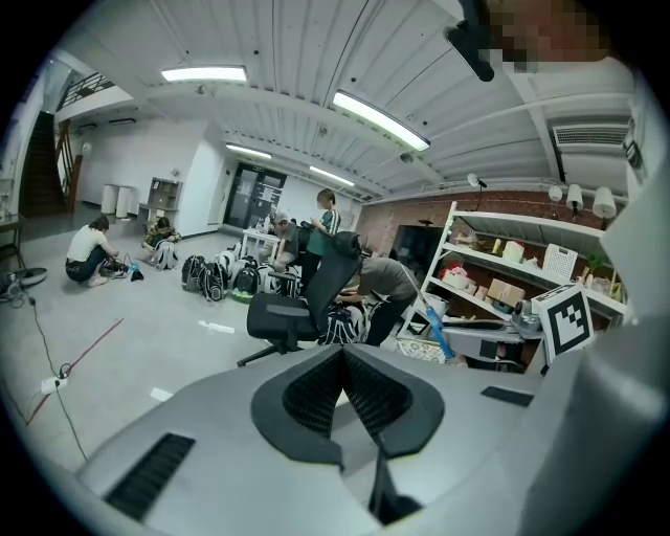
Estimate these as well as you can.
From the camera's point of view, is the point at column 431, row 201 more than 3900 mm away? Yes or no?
no

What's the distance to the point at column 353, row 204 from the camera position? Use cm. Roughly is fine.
516 cm

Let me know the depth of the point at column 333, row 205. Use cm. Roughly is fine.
215 cm

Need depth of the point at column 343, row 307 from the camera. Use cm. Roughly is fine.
163 cm

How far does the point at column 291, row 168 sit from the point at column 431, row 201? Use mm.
3850 mm

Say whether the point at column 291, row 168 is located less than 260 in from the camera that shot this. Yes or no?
yes

